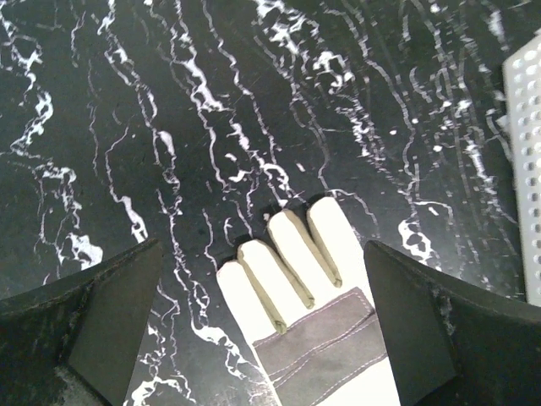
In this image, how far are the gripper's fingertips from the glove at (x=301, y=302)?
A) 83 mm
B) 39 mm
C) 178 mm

C

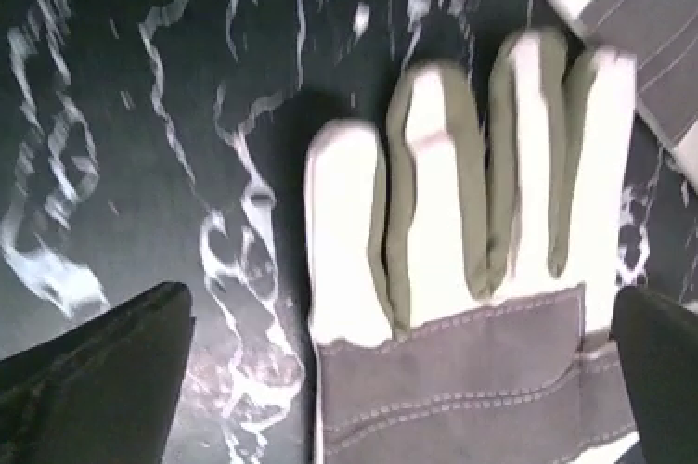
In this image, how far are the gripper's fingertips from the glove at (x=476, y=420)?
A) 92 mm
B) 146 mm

B

